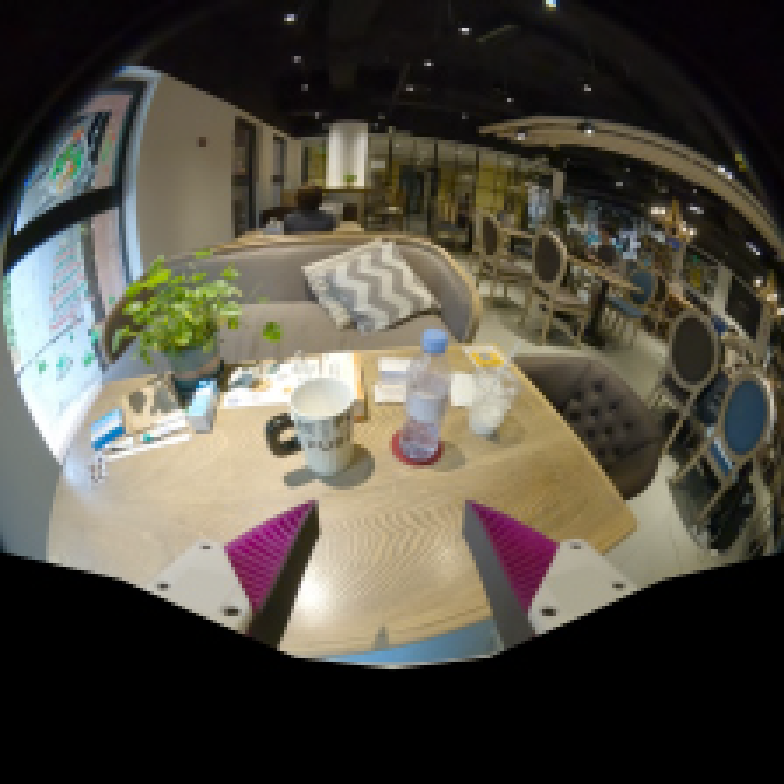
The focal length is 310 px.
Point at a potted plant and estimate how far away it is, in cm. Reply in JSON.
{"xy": [176, 323], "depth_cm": 45.9}
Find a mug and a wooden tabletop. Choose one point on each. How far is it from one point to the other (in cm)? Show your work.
Mug: pixel (316, 425), depth ≈ 37.8 cm
Wooden tabletop: pixel (211, 526), depth ≈ 35.2 cm
Offset across the image ≈ 22.7 cm
Depth offset = 37.8 - 35.2 = 2.6 cm
Straight-line distance = √(offset across the image² + depth offset²) = √(22.7² + 2.6²) = 22.8 cm
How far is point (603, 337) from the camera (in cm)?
276.9
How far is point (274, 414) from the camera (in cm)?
55.2
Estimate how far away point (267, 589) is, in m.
0.074
